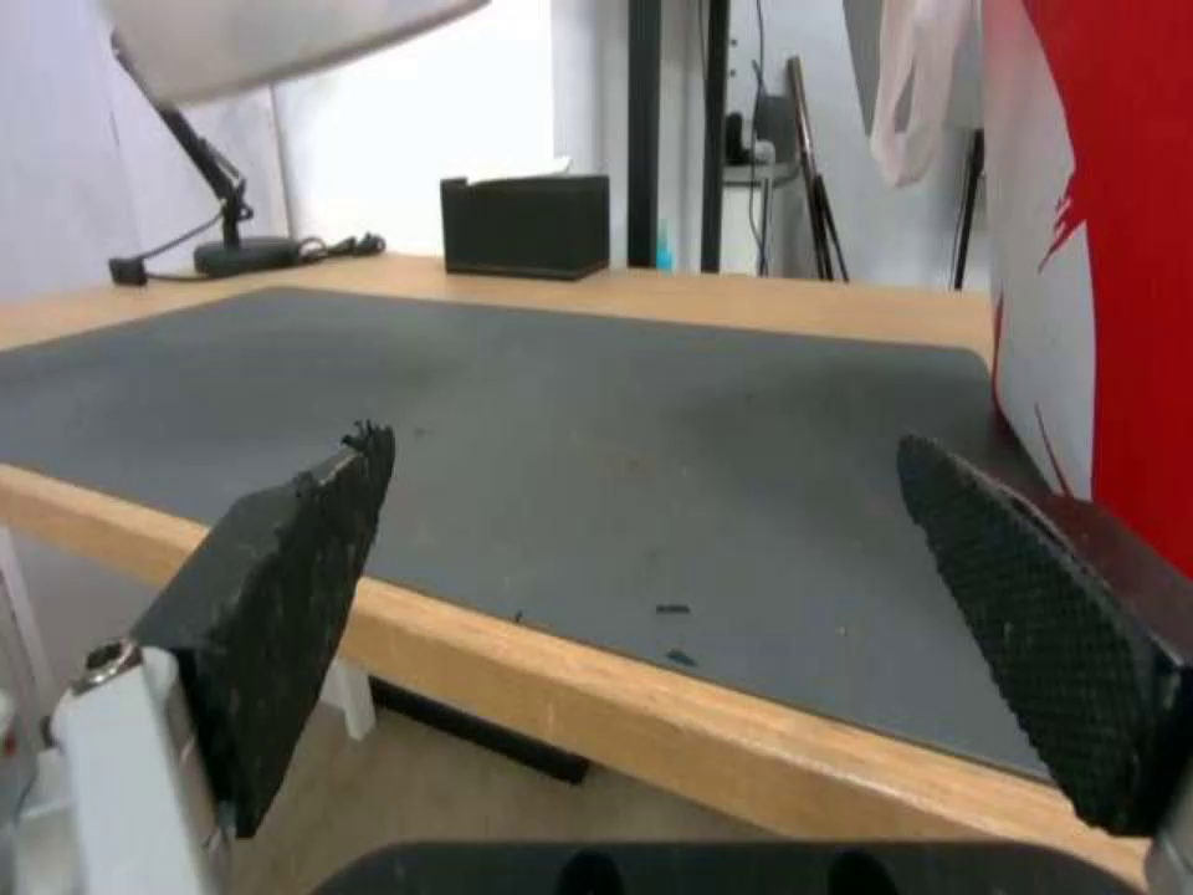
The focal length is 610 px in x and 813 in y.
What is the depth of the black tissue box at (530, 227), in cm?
83.3
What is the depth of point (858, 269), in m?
2.918
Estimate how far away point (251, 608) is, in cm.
8.2
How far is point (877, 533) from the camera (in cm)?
29.2
